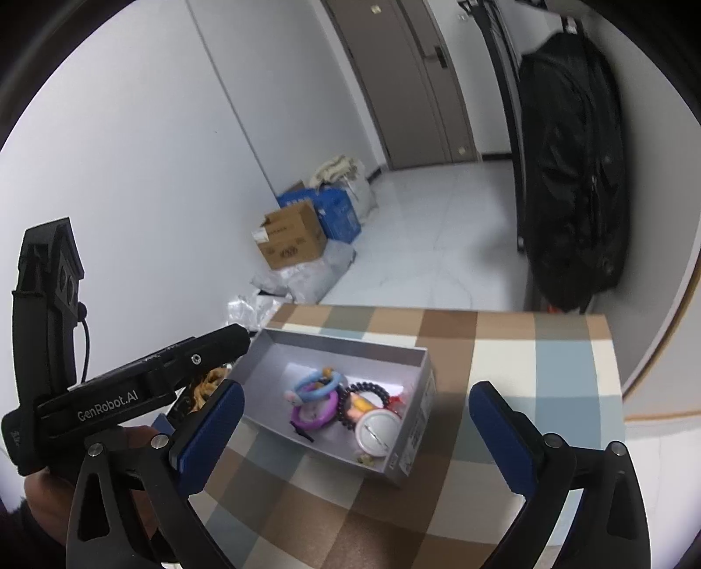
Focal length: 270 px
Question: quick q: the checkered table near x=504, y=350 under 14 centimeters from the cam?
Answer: No

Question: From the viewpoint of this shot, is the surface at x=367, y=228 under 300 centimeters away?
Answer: Yes

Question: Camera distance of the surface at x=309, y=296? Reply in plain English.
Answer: Seen from the camera, the surface at x=309, y=296 lies at a depth of 106.5 centimeters.

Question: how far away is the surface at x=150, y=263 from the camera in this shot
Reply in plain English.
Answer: The camera is separated from the surface at x=150, y=263 by 76.3 centimeters.

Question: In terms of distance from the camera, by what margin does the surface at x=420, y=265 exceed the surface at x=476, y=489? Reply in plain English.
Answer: Seen from the camera, the surface at x=420, y=265 lies further off than the surface at x=476, y=489 by about 94.9 centimeters.

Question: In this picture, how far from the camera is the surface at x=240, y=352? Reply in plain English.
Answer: The surface at x=240, y=352 is at a depth of 13.8 centimeters.

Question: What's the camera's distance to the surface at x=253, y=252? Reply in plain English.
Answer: The z-distance from the camera to the surface at x=253, y=252 is 118.9 centimeters.

